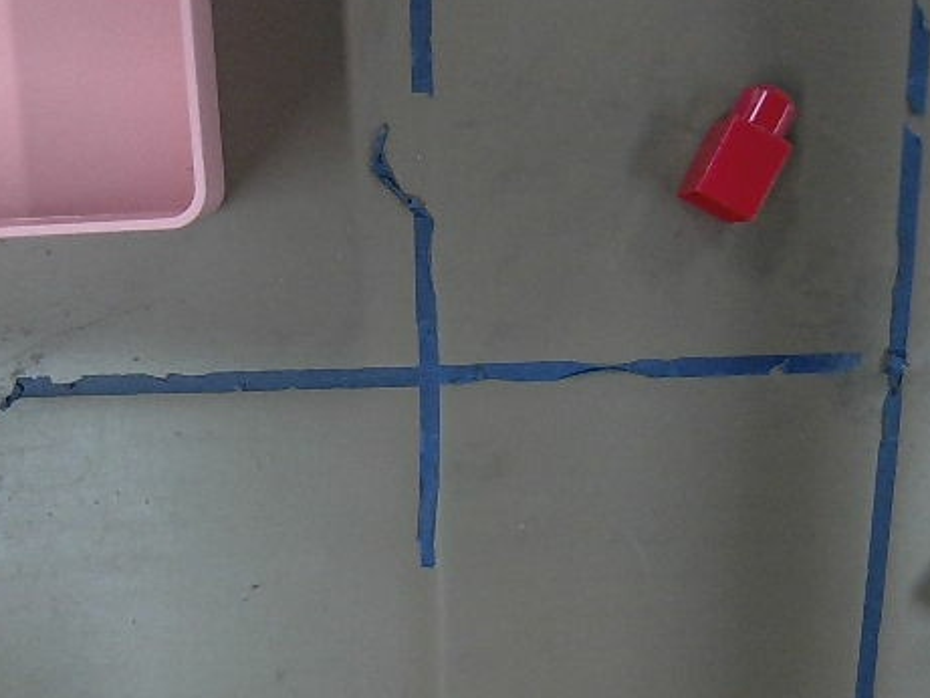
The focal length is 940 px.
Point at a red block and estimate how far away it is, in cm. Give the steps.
Position in the image: (743, 154)
Edges: (712, 212), (780, 88)
Apparent size = √((780 - 712)² + (212 - 88)²) = 141 px
Physical size ≈ 6.1 cm
Distance from the camera = focal length · physical size / apparent size = 940 · 6.1 / 141 = 40.7 cm
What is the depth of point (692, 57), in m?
0.445
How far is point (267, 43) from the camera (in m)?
0.440
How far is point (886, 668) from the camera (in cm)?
51.3
